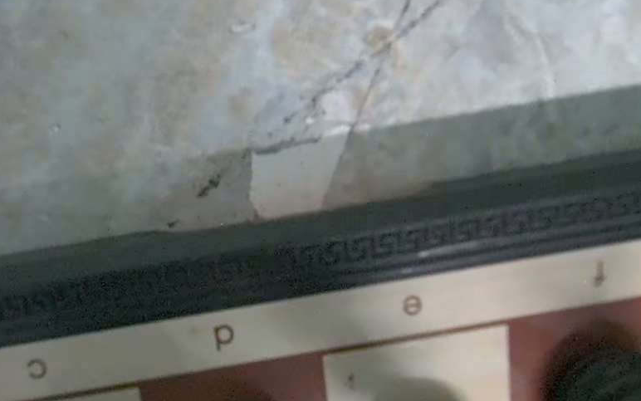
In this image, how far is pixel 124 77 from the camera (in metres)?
0.097

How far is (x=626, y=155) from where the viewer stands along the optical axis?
10.8cm

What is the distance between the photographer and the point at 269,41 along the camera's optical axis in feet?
0.331

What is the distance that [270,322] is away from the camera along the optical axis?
8.9 centimetres

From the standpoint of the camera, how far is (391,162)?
0.106 meters

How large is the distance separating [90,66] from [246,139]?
29 mm

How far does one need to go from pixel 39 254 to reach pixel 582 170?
0.092m

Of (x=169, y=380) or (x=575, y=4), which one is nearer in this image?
(x=169, y=380)

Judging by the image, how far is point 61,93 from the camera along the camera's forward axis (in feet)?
0.313

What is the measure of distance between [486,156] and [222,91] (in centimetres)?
4.9

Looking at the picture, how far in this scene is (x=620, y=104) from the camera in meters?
0.113

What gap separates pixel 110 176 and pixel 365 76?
0.157ft

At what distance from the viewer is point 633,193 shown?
0.322 feet

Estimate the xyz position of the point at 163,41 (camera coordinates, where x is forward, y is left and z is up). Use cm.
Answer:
(9.8, 2.7, 2.5)

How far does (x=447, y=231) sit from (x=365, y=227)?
13 millimetres

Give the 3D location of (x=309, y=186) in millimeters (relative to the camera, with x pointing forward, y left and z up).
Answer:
(104, 3, 2)

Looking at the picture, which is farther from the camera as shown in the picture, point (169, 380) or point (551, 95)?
point (551, 95)

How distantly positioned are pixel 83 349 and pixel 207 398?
0.071 ft

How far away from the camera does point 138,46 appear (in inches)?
3.82

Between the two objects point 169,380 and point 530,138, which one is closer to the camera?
point 169,380

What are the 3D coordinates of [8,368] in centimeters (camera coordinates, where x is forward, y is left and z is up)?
(8.3, 5.1, -2.5)
